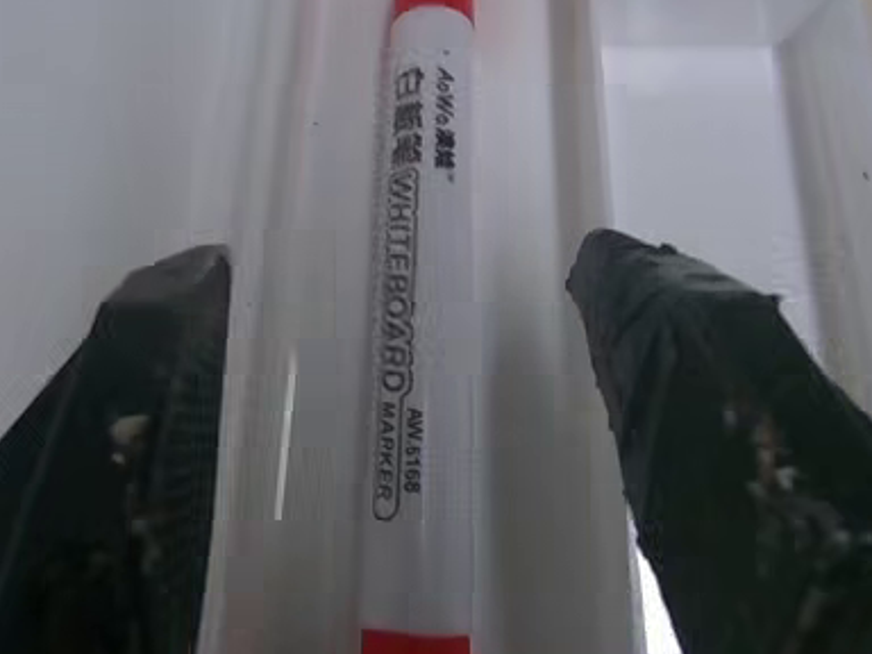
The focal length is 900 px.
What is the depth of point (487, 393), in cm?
12.6
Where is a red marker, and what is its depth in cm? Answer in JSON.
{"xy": [423, 305], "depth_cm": 12.2}
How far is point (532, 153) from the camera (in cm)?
14.1
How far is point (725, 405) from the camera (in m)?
0.069
